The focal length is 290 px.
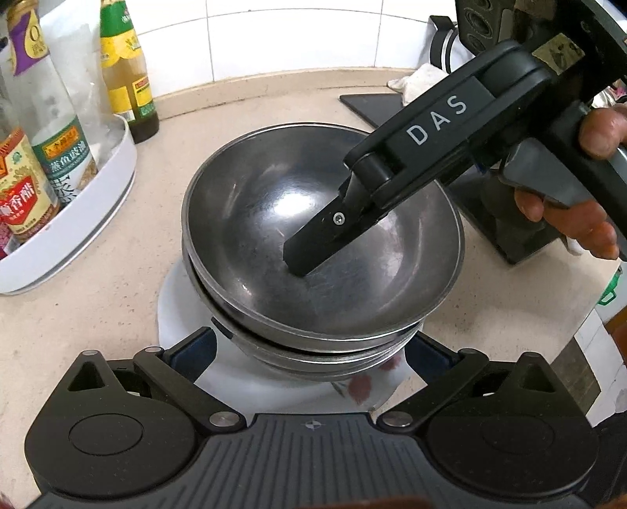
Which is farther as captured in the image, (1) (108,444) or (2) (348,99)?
(2) (348,99)

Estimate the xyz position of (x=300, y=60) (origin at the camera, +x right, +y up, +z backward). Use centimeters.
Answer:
(-2.3, 37.4, -44.0)

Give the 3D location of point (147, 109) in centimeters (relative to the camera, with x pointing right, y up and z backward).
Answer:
(-24.3, 23.0, -33.7)

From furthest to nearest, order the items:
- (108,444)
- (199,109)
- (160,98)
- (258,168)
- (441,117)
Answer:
1. (199,109)
2. (160,98)
3. (258,168)
4. (441,117)
5. (108,444)

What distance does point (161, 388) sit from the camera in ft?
0.227

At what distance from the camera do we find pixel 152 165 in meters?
0.326

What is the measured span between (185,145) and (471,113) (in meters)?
0.381

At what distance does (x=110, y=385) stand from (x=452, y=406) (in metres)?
0.092

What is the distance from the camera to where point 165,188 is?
0.295 metres

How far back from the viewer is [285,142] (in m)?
0.139

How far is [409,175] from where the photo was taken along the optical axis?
7.8cm

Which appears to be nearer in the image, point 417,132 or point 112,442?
point 112,442

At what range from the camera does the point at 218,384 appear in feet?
0.481

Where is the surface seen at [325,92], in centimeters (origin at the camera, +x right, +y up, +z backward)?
(2.3, 32.1, -47.7)

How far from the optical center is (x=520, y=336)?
0.201 m

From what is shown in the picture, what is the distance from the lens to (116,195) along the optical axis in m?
0.258

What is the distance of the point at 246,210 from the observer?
0.481 ft

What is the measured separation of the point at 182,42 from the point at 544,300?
0.595 metres

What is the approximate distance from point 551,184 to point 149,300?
28.1 centimetres

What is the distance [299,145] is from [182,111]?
400mm

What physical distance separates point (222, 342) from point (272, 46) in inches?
19.10

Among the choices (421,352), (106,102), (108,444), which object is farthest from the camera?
(106,102)

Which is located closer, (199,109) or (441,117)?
(441,117)
